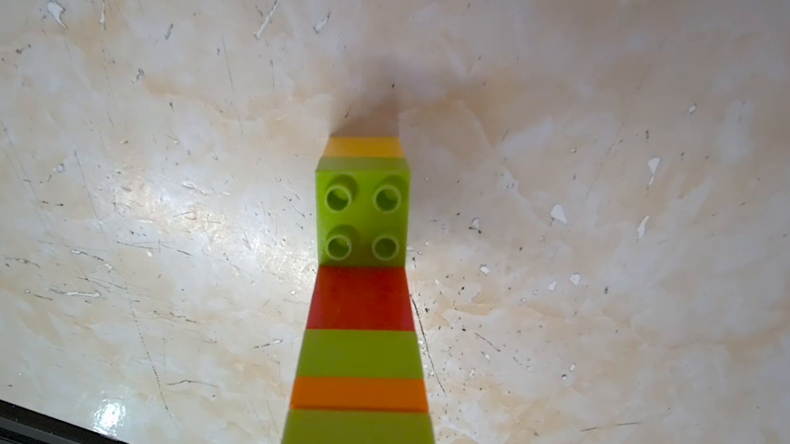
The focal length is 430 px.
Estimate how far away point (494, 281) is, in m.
0.221
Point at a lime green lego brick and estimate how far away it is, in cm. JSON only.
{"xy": [338, 352], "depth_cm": 11.3}
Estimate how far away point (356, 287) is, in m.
0.139
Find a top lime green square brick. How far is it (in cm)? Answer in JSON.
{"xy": [364, 170], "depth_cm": 14.4}
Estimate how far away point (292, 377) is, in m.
0.250
